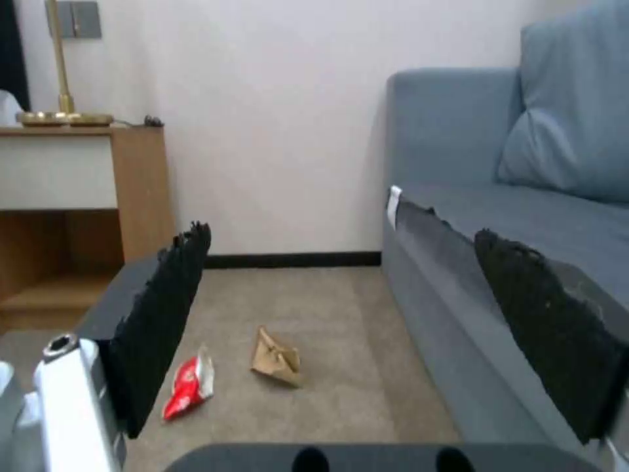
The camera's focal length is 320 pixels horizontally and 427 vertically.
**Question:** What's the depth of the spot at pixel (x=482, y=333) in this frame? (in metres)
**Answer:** Along the camera's viewing axis, the spot at pixel (x=482, y=333) is 0.489 m out.

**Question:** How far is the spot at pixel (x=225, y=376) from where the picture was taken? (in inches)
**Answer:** The spot at pixel (x=225, y=376) appears at a camera distance of 30.7 in.

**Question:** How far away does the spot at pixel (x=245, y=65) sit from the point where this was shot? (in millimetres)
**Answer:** The distance between the lens and the spot at pixel (x=245, y=65) is 1199 mm.

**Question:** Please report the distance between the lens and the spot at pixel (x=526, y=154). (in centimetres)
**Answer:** The spot at pixel (x=526, y=154) is at a depth of 98.0 cm.

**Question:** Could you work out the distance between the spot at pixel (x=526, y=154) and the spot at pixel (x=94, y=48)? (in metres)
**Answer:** The spot at pixel (x=94, y=48) lies at a distance from the spot at pixel (x=526, y=154) of about 1.514 m.

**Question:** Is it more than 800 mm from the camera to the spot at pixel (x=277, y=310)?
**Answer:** yes

